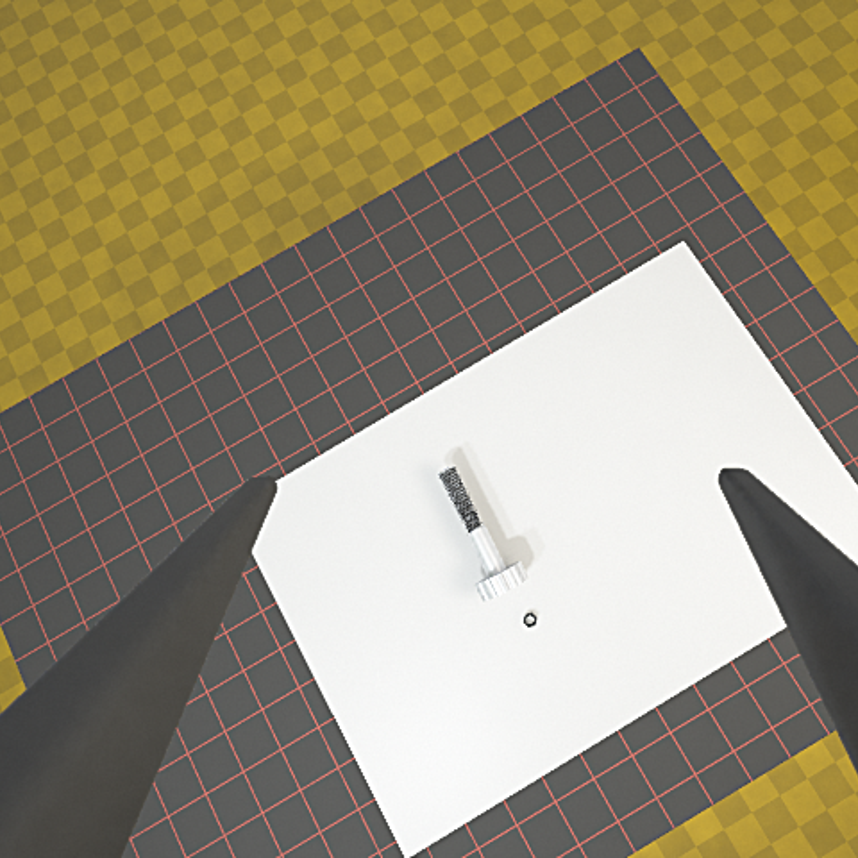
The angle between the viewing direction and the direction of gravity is 13°.
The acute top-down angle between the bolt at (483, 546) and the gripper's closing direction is 64°.
